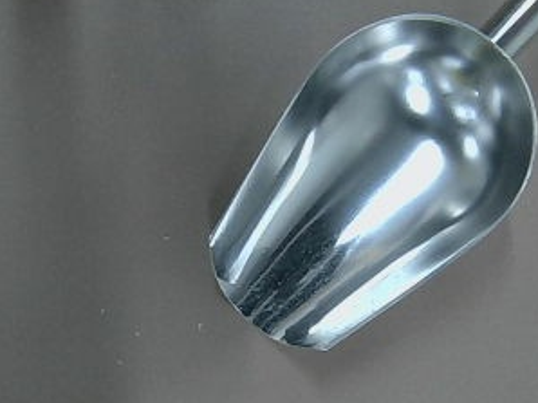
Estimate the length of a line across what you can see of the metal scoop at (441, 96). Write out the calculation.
Physical size ~ 8.8 cm
Edge pixels: (350, 35), (533, 158)
Size in pixels = sqrt((533 - 350)**2 + (158 - 35)**2) = 220 px
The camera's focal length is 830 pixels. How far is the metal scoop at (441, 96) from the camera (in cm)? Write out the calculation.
Depth = focal length * physical size / size in pixels = 830 * 8.8 / 220 = 33.2 cm
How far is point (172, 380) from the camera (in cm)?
37.1
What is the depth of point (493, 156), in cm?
34.0
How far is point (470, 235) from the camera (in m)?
0.34
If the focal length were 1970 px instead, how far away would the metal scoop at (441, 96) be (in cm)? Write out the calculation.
Depth = focal length * physical size / size in pixels = 1970 * 8.8 / 220 = 78.8 cm
